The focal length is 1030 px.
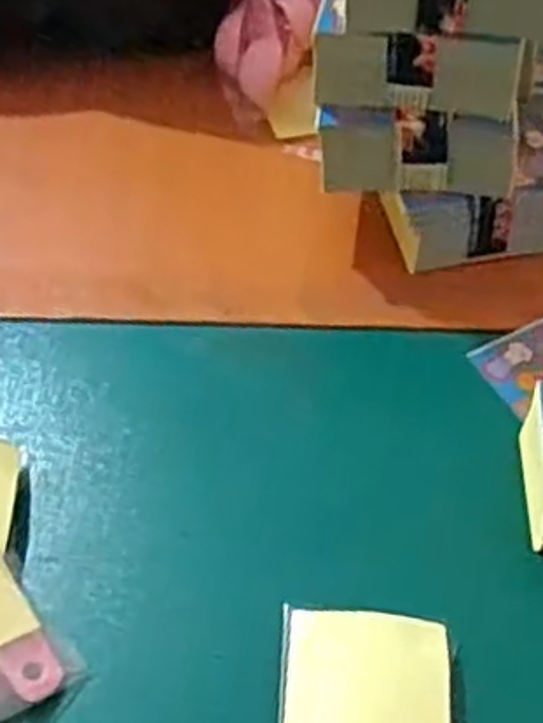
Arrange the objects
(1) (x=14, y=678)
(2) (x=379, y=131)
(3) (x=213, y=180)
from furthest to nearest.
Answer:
(3) (x=213, y=180), (2) (x=379, y=131), (1) (x=14, y=678)

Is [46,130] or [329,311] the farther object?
[46,130]

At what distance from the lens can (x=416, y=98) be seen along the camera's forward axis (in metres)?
0.478

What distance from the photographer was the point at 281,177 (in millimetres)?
576

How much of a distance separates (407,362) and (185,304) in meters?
0.113

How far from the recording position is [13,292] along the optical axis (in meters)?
0.522

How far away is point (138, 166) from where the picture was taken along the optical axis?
57.3 cm

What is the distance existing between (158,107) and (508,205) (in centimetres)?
24.5

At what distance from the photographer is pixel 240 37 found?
600mm

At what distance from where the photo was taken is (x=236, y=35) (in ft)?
1.970

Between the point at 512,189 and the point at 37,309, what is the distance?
23.8 centimetres

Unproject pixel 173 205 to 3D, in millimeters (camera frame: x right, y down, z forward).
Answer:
(-51, -82, 561)

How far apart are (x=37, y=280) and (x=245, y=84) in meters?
0.169

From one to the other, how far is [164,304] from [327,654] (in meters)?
0.208

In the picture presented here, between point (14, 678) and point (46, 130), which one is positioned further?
point (46, 130)

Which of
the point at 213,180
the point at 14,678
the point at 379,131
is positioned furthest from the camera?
the point at 213,180

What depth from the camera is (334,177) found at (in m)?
0.504

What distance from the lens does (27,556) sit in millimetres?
421

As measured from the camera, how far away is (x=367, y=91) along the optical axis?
47.9 centimetres

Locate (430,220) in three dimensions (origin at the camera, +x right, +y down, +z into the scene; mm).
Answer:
(78, -68, 510)

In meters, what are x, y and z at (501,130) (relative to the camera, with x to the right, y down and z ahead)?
(0.107, -0.106, 0.483)

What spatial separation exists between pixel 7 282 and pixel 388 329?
7.49 inches

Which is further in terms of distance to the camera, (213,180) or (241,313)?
(213,180)
